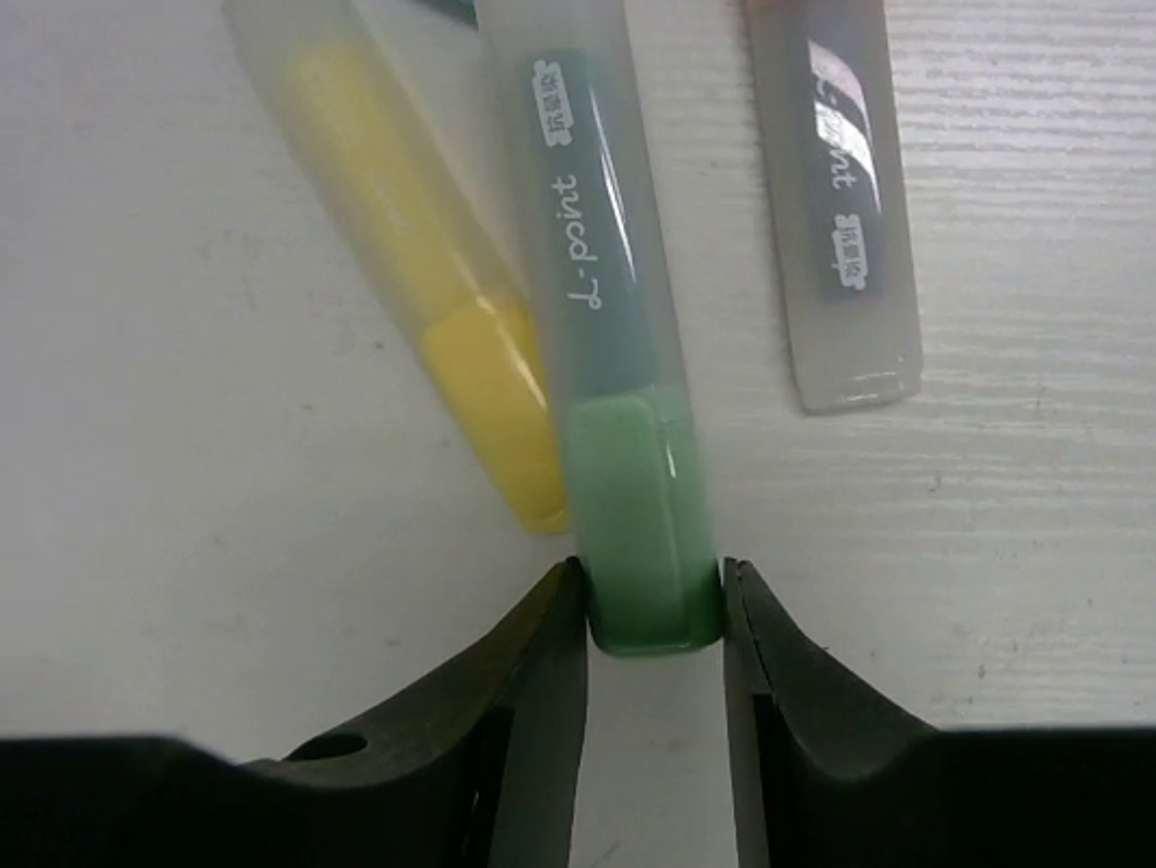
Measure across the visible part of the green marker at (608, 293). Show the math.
True span ≈ 2.2 cm
Endpoints: (534, 307), (668, 282)
Span in pixels = sqrt((668 - 534)^2 + (307 - 282)^2) = 136 px
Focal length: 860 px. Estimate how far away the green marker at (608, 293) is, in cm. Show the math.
Depth = focal length * true span / span in pixels = 860 * 2.2 / 136 = 13.9 cm
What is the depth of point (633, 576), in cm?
13.8
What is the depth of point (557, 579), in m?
0.132
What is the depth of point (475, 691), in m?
0.088
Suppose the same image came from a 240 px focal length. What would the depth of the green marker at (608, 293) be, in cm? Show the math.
Depth = focal length * true span / span in pixels = 240 * 2.2 / 136 = 3.9 cm
